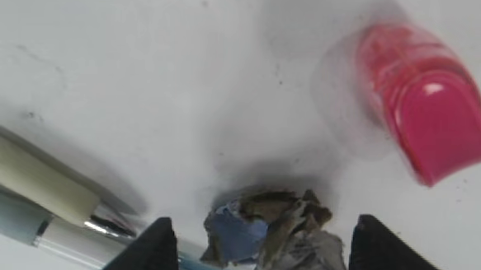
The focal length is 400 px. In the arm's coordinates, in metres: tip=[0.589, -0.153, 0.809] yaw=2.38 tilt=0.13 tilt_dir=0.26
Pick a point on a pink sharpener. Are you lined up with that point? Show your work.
Pink sharpener: pixel (425, 114)
Spot straight below the gripper: (262, 227)
Error right in the image ≈ 0.034 m
Error up in the image ≈ 0.046 m
Image right, in the arm's axes = (cos(yaw), sin(yaw)) = (cos(2.38), sin(2.38)) = (-0.724, 0.690)
Image up, in the arm's axes = (-sin(yaw), cos(yaw)) = (-0.690, -0.724)
Move = error right × image right + error up × image up = 0.034 × (-0.724, 0.690) + 0.046 × (-0.690, -0.724) = (-0.056, -0.010) m
Goal = tip + move = (0.589, -0.153) + (-0.056, -0.010) = (0.533, -0.163) m
Length of the move = √((-0.056)² + (-0.010)²) = 0.057 m
Lined up (within 0.02 m)? 0.057 ≥ 0.02, so no
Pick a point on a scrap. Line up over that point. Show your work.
Scrap: pixel (275, 250)
Spot straight below the gripper: (262, 227)
Error right in the image ≈ 0.004 m
Error up in the image ≈ 0.000 m
Image right, in the arm's axes = (cos(yaw), sin(yaw)) = (cos(2.38), sin(2.38)) = (-0.724, 0.690)
Image up, in the arm's axes = (-sin(yaw), cos(yaw)) = (-0.690, -0.724)
Move = error right × image right + error up × image up = 0.004 × (-0.724, 0.690) + 0.000 × (-0.690, -0.724) = (-0.003, 0.003) m
Goal = tip + move = (0.589, -0.153) + (-0.003, 0.003) = (0.586, -0.150) m
Length of the move = √((-0.003)² + 0.003²) = 0.004 m
Lined up already (within 0.02 m)? 0.004 < 0.02, so yes
